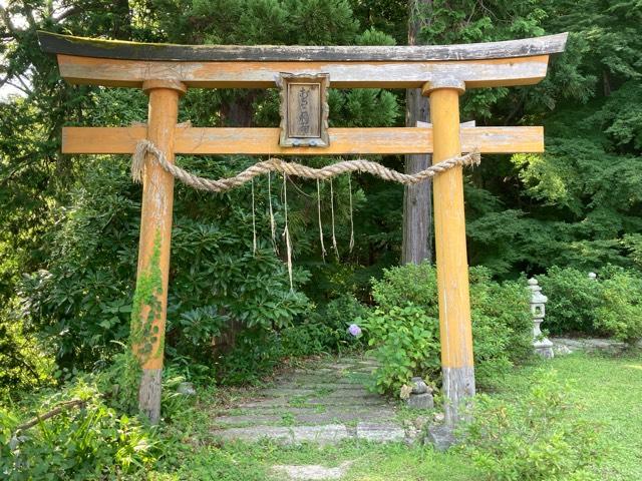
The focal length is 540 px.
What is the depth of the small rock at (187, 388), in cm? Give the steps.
Edges: (176, 390), (195, 390)
Physical size ~ 18.0 cm
Size in the image = 195 - 176 = 19 px
Distance = focal length * physical size / size in the image = 540 * 18.0 / 19 = 511.6 cm
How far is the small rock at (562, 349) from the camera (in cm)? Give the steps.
Edges: (553, 351), (571, 350)
Physical size ~ 27.1 cm
Size in the image = sqrt((571 - 553)**2 + (351 - 350)**2) = 18 px
Distance = focal length * physical size / size in the image = 540 * 27.1 / 18 = 813.0 cm
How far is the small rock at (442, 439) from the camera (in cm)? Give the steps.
Edges: (426, 438), (454, 438)
Physical size ~ 23.1 cm
Size in the image = 454 - 426 = 28 px
Distance = focal length * physical size / size in the image = 540 * 23.1 / 28 = 445.5 cm
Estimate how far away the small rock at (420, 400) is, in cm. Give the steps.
Edges: (407, 402), (433, 400)
Physical size ~ 25.9 cm
Size in the image = sqrt((433 - 407)**2 + (402 - 400)**2) = 26 px
Distance = focal length * physical size / size in the image = 540 * 25.9 / 26 = 537.9 cm
